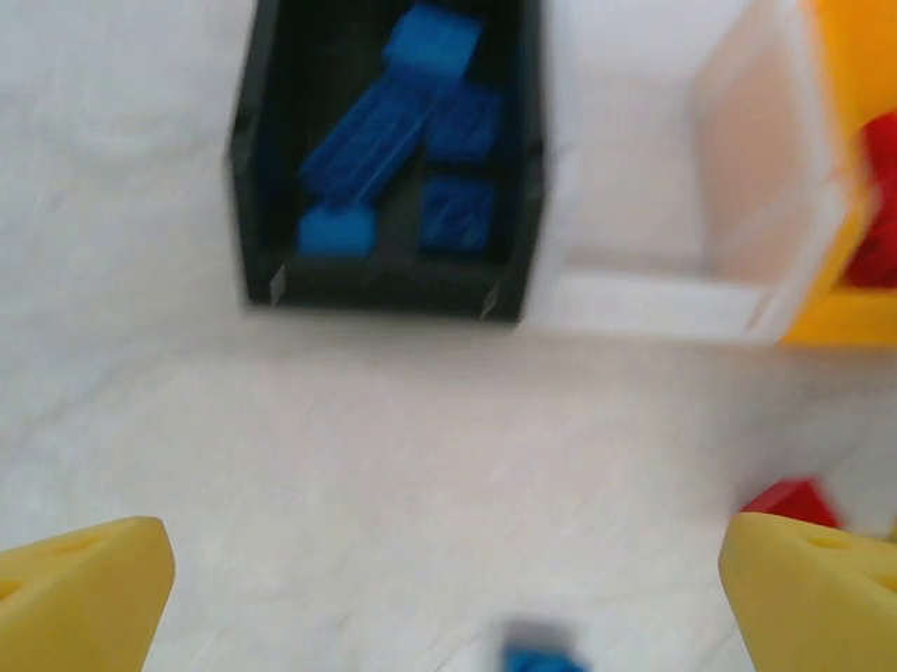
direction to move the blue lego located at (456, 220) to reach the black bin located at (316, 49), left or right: left
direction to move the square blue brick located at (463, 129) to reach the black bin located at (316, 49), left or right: left
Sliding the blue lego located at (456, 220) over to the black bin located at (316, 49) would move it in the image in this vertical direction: up.
